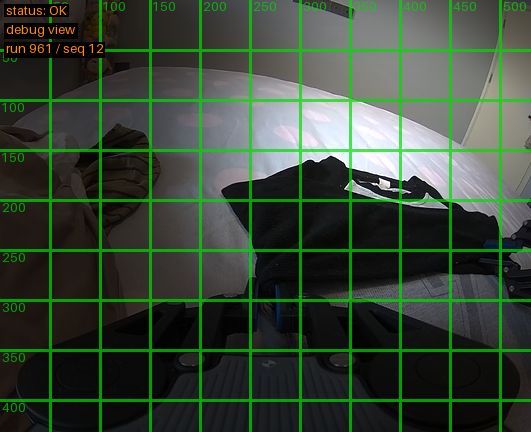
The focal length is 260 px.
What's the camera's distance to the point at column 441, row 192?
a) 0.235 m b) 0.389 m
b
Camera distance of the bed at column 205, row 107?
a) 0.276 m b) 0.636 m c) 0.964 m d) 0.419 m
d
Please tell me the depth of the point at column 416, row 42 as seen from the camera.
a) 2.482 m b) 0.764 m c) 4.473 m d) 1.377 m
d
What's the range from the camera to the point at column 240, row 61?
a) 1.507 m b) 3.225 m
a
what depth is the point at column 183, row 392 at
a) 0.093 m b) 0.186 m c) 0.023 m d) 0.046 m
d
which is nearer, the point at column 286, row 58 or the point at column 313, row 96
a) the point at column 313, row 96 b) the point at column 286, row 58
a
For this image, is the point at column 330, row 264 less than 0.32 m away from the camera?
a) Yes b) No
a
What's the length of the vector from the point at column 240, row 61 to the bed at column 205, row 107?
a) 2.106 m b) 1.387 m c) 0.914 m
b
